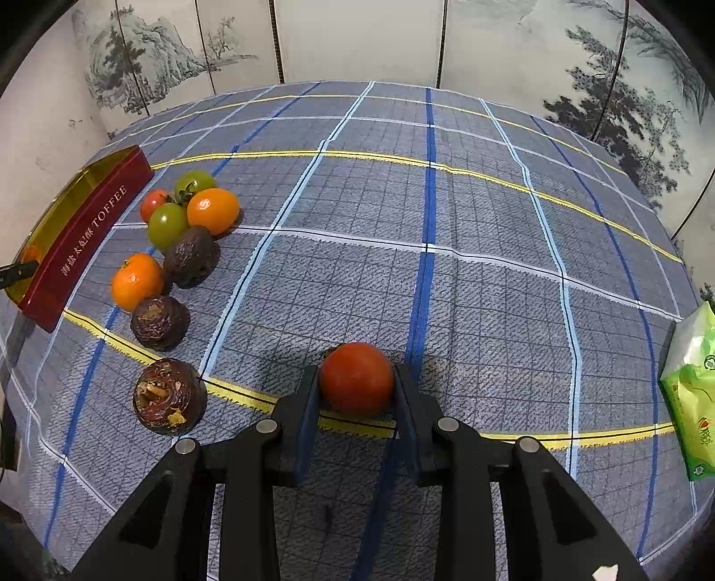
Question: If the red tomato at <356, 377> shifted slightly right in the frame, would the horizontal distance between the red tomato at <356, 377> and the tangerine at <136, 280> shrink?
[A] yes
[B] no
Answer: B

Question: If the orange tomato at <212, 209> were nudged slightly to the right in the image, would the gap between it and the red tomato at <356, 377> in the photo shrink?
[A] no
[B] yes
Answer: B

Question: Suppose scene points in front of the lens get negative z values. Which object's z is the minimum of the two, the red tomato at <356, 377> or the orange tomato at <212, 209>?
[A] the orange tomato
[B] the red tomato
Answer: A

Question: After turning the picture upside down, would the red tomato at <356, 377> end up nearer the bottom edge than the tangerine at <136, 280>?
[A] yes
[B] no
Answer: B

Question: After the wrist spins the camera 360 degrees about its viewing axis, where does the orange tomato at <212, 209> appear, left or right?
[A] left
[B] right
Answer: A

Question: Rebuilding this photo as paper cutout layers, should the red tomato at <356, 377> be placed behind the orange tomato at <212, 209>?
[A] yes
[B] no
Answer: B

